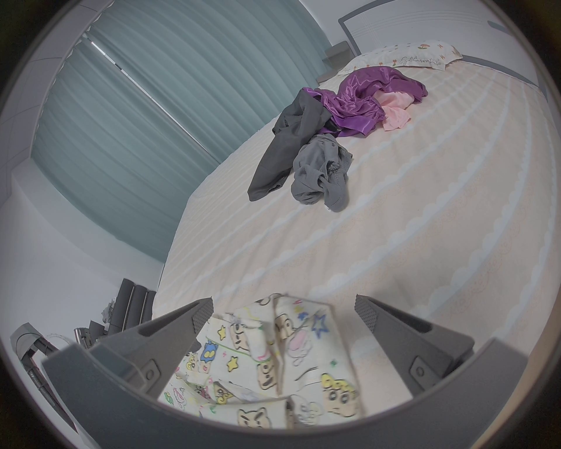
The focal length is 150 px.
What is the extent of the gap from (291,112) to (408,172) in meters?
0.350

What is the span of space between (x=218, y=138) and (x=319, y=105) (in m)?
1.245

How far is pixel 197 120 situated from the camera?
1.062 meters

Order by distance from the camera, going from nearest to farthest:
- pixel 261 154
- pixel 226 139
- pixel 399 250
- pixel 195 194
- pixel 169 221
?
1. pixel 399 250
2. pixel 261 154
3. pixel 195 194
4. pixel 226 139
5. pixel 169 221

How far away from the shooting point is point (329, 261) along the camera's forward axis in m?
0.187

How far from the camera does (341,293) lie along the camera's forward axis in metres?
0.156

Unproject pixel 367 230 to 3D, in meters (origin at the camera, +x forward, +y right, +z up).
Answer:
(0.178, 0.111, -0.007)

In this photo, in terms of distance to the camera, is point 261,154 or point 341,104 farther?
point 261,154

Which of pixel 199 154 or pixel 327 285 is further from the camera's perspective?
pixel 199 154

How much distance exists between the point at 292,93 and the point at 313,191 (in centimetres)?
149.5

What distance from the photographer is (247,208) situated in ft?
1.318

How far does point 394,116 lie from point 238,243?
17.81 inches

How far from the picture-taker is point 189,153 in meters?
1.215

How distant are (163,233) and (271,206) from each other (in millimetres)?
1996

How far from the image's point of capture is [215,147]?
1.250 m

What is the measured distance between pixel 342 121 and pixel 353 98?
6.9cm

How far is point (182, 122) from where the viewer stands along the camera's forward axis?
102.2 centimetres

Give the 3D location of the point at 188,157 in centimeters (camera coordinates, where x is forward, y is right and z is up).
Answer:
(123.0, -87.6, 64.5)

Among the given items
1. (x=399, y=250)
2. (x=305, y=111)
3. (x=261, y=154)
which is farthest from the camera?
(x=261, y=154)

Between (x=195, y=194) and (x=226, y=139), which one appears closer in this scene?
(x=195, y=194)

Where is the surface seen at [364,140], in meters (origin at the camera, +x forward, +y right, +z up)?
(0.270, 0.177, 0.179)

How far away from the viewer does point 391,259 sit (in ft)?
0.461

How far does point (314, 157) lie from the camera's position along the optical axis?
265 mm
